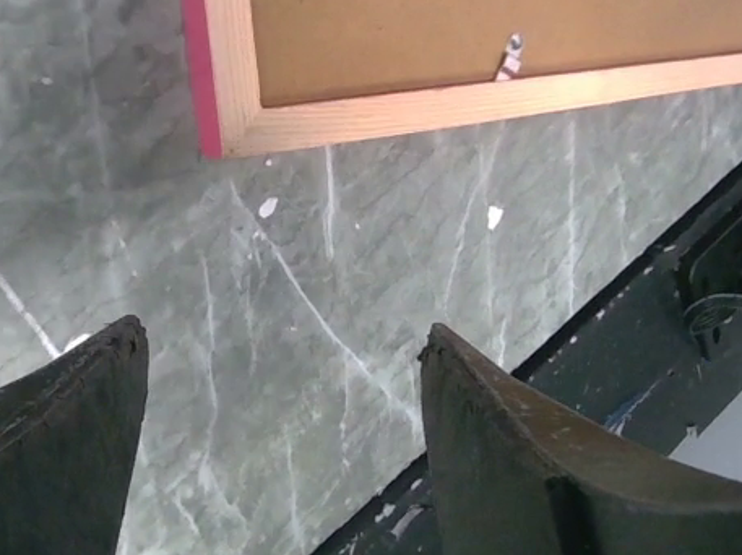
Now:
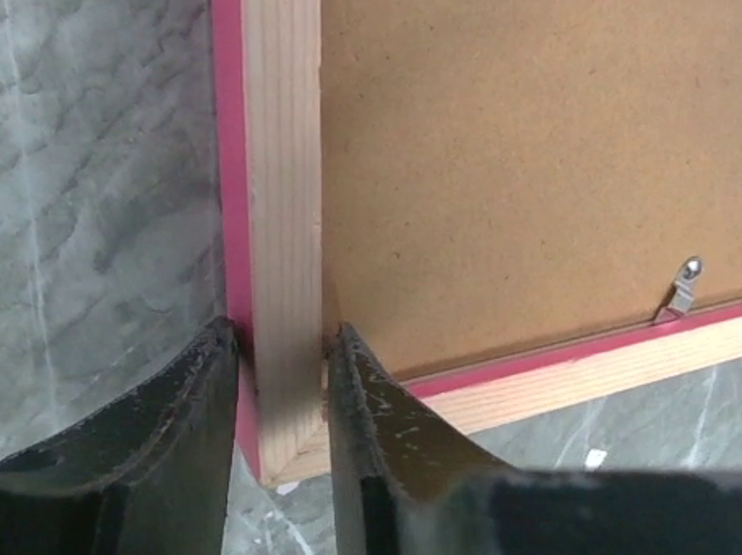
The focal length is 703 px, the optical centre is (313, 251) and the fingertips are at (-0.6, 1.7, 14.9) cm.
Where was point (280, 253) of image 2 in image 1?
out of view
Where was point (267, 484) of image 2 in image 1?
[227, 156]
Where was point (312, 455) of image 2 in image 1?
[261, 135]
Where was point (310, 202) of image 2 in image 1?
out of view
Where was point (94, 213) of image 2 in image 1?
out of view
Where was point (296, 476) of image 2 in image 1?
[252, 151]
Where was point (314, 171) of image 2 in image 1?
out of view
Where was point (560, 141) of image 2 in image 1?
out of view
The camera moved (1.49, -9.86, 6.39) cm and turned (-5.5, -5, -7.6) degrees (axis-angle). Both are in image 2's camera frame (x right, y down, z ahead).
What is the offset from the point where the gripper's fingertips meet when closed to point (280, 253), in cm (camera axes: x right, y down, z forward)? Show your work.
Match in image 1: out of view, so can't triangulate
Depth by eye ≈ 13.5 cm
Right of the camera = (x - centre x) × depth / focal length = (280 - 313) × 13.5 / 703 = -0.6 cm
Down from the camera = (y - centre y) × depth / focal length = (253 - 251) × 13.5 / 703 = 0.0 cm
Offset = (right, down, depth) - fingertips = (-0.6, 0.0, 13.5) - (-0.6, 1.7, 14.9) = (0.0, -1.7, -1.4) cm
Would closing now pinch that exact spot? no
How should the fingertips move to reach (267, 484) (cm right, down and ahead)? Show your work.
Match in image 1: (227, 156)
Lens distortion: small
With the camera's turn undone = (227, 156) rotated by (5.5, 5, 7.6) degrees = (306, 80)
Shift in y = 80 - 484 = -404 px
Pixels from centre = 80 - 251 = -171 px
Depth = (focal length × move down - pixels from centre × move ahead) / shift = (703 × (-9.86) - (-171) × 6.39) / (-404) = (-6931.58 - (-1092.69)) / (-404) = -5838.89 / (-404) = 14.5 cm
Right of the camera = (x - centre x) × depth / focal length = (267 - 313) × 14.5 / 703 = -0.9 cm
Down from the camera = (y - centre y) × depth / focal length = (484 - 251) × 14.5 / 703 = 4.8 cm
Offset = (right, down, depth) - fingertips = (-0.9, 4.8, 14.5) - (-0.6, 1.7, 14.9) = (-0.3, 3.1, -0.4) cm
Would closing now pinch that exact spot? maybe
